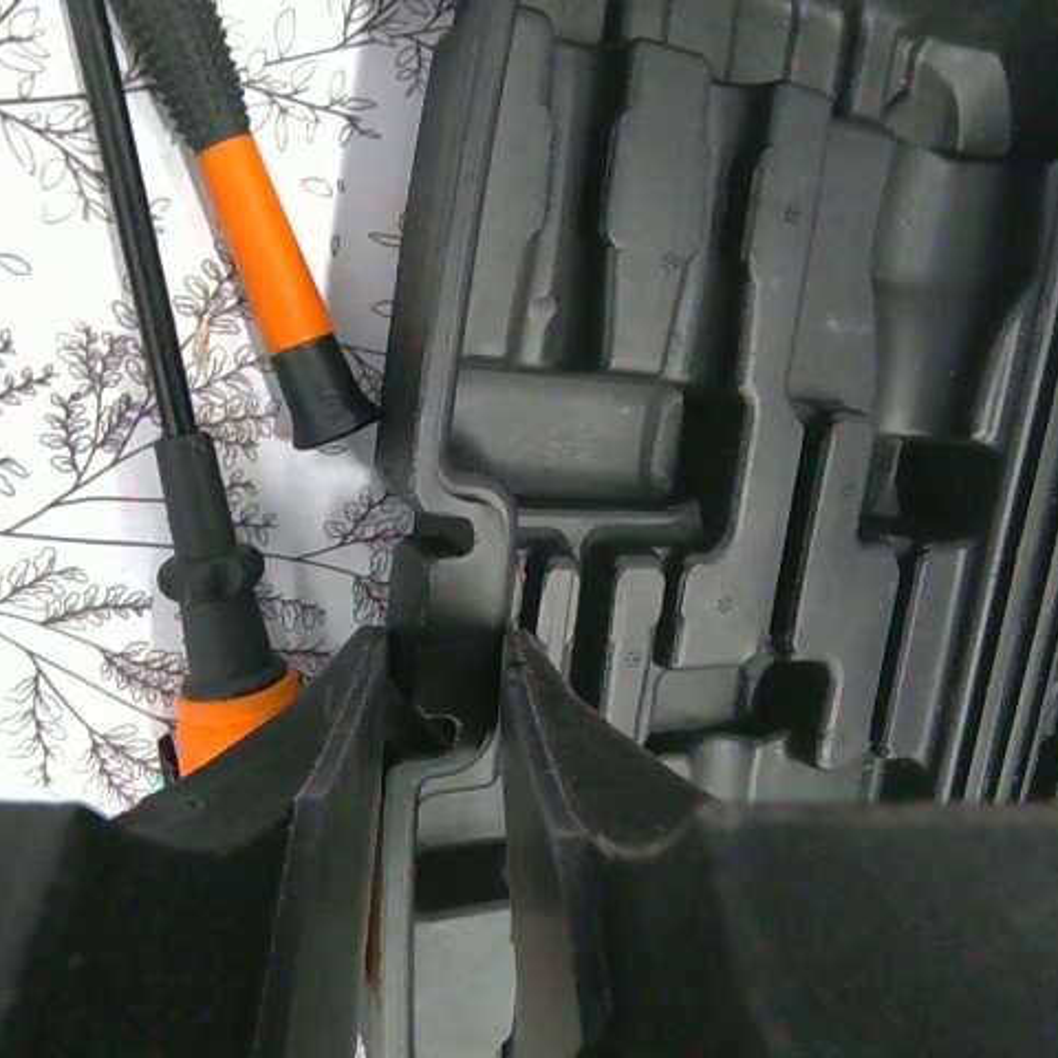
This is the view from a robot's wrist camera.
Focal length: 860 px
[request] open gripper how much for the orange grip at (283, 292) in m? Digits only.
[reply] 0.010
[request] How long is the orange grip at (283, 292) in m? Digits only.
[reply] 0.033
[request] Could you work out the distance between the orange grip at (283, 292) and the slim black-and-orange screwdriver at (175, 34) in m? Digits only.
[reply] 0.040
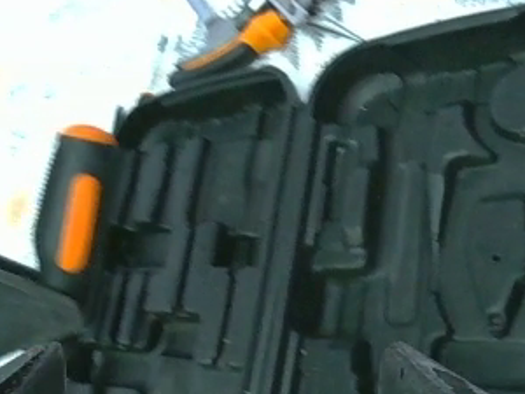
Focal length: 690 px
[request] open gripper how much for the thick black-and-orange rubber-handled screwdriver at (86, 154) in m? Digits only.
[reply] 0.026
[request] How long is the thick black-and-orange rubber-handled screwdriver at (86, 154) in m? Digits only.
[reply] 0.067
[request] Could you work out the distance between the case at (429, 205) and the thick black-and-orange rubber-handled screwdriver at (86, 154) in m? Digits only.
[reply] 0.154
